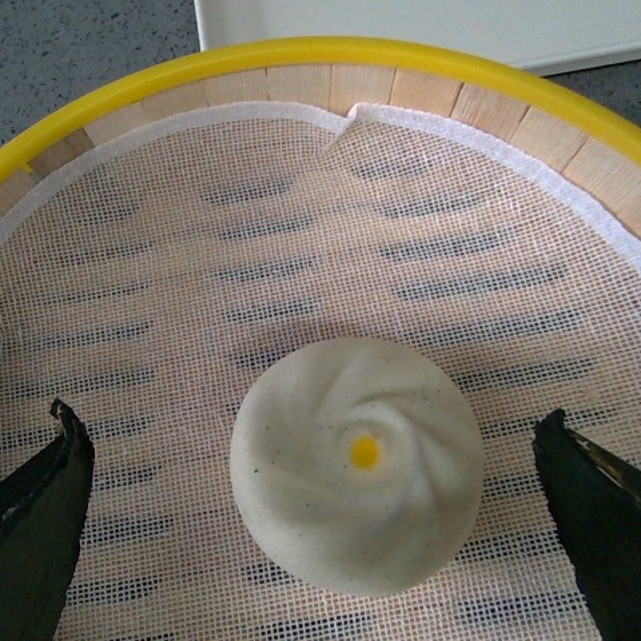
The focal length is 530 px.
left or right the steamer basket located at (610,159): right
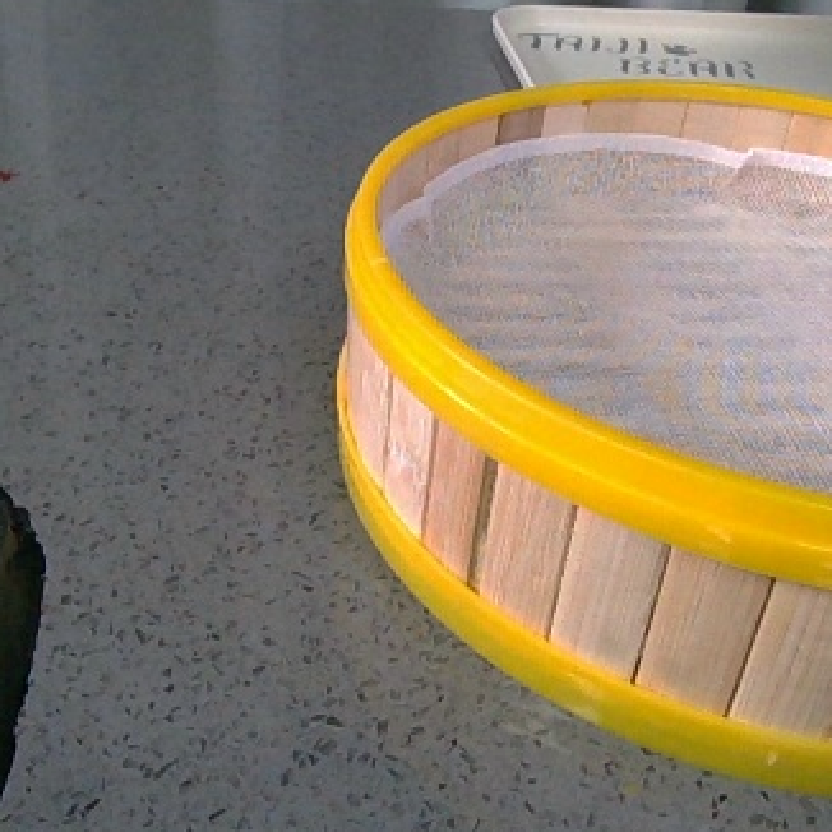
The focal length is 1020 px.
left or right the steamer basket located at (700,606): right
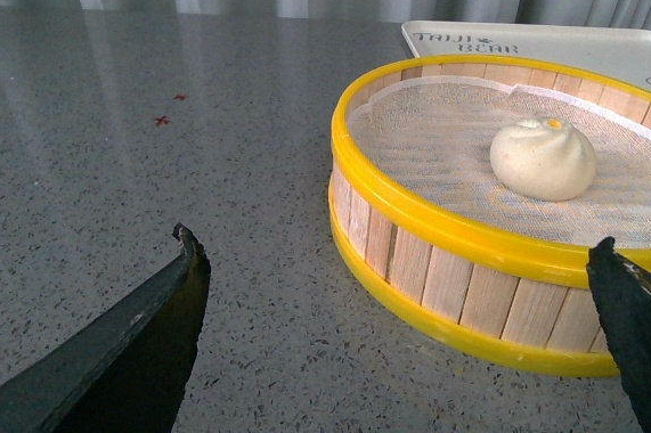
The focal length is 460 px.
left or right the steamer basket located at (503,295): right
